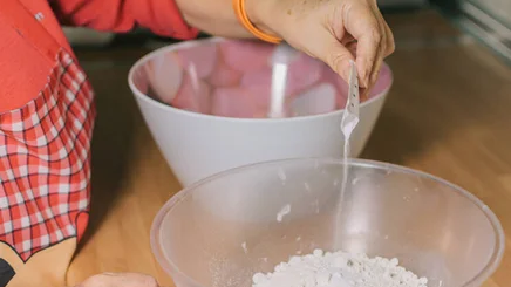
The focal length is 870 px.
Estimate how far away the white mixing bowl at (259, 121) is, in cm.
94.1
